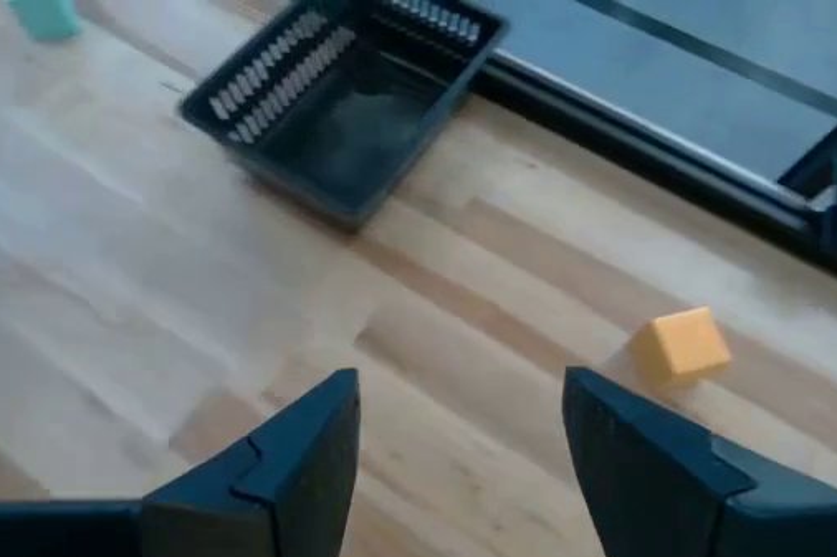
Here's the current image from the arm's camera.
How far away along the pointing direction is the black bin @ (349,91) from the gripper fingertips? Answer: about 10.9 inches
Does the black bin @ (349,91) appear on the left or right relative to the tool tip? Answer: left
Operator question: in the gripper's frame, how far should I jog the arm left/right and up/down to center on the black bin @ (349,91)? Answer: left by 2.2 inches, up by 2.4 inches
